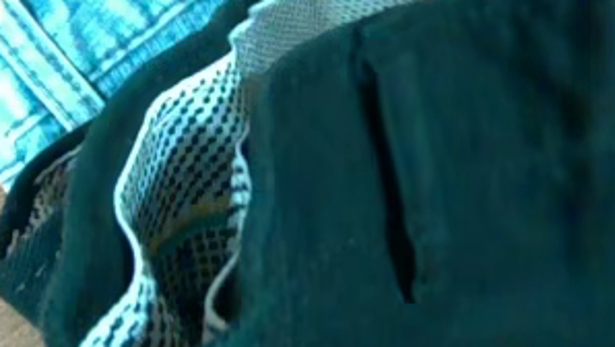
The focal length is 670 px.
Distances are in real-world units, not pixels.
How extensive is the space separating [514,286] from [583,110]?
0.179 ft

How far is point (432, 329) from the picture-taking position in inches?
7.94

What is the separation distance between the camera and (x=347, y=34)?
0.571 feet

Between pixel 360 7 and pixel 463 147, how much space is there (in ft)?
0.179

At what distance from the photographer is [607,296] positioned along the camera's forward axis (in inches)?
8.23

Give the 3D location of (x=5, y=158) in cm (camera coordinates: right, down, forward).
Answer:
(-8.2, -0.4, 17.4)

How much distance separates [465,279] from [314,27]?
0.293 ft

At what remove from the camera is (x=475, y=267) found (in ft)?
0.672

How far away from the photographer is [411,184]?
7.70 inches

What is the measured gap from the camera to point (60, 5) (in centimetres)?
15.9

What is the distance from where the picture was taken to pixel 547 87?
7.74 inches

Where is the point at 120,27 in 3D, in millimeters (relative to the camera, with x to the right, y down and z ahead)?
(-47, -37, 164)

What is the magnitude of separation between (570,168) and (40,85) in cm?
15.2

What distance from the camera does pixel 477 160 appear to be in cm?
20.0

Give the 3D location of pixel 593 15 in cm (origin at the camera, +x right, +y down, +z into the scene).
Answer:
(7.5, -4.2, 18.6)

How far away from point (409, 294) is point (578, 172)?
0.062m

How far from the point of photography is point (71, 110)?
16.0 centimetres
